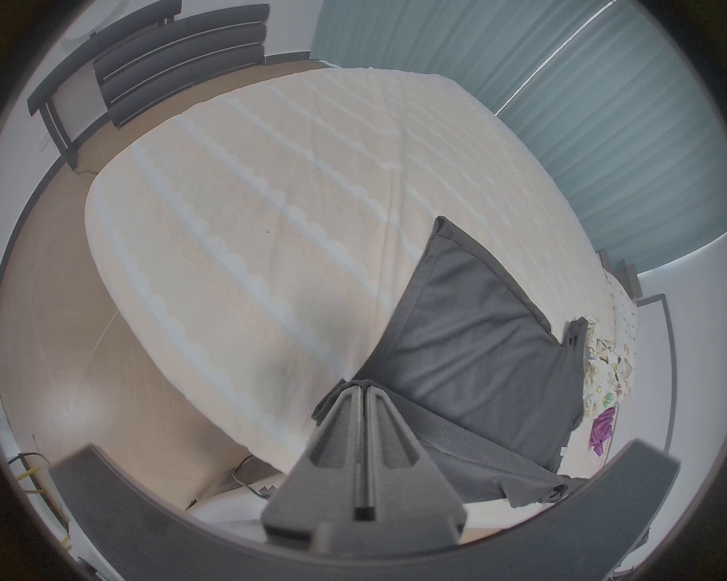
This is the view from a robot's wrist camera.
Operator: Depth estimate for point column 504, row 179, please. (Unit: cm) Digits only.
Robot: 38.0
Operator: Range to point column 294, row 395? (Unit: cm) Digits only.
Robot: 14.3
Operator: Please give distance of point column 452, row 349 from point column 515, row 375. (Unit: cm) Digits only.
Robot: 13.5
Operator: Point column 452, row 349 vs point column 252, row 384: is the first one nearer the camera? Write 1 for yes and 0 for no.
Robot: 0
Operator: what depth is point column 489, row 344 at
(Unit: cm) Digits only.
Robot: 21.1
